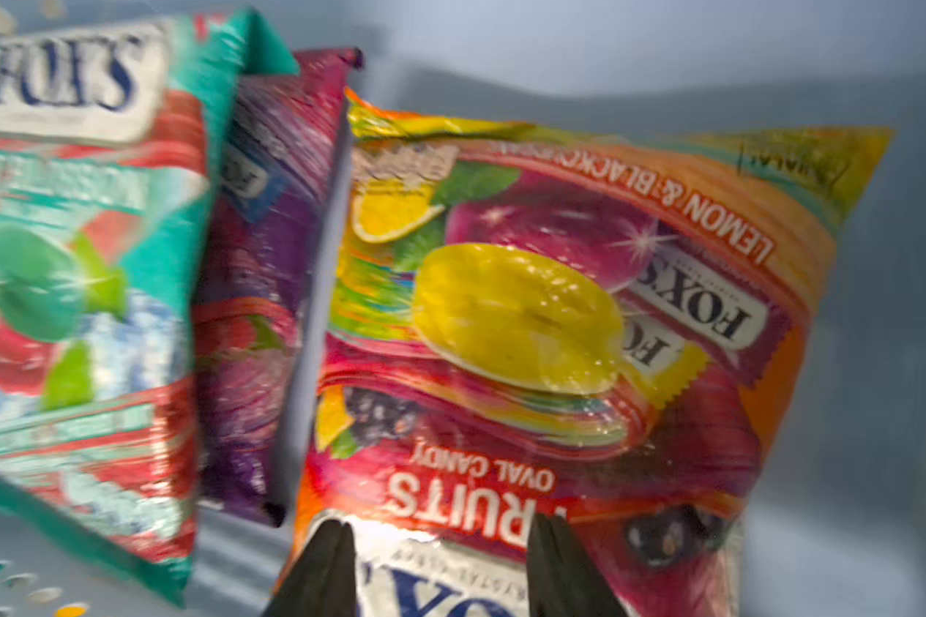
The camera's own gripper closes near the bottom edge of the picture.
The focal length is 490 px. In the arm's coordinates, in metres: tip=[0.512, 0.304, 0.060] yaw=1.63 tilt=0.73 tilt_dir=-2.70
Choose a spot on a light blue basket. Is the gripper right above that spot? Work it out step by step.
Light blue basket: pixel (633, 15)
Spot straight below the gripper: (463, 576)
Gap right in the image ≈ 0.049 m
Gap up in the image ≈ 0.148 m
Image right, in the arm's axes = (cos(yaw), sin(yaw)) = (cos(1.63), sin(1.63)) = (-0.059, 0.998)
Image up, in the arm's axes = (-sin(yaw), cos(yaw)) = (-0.998, -0.059)
Move = gap right × image right + gap up × image up = 0.049 × (-0.059, 0.998) + 0.148 × (-0.998, -0.059) = (-0.151, 0.040) m
Target = tip + move = (0.512, 0.304) + (-0.151, 0.040) = (0.361, 0.344) m
Distance to move = √((-0.151)² + 0.040²) = 0.156 m
Lined up (within 0.02 m)? 0.156 ≥ 0.02, so no
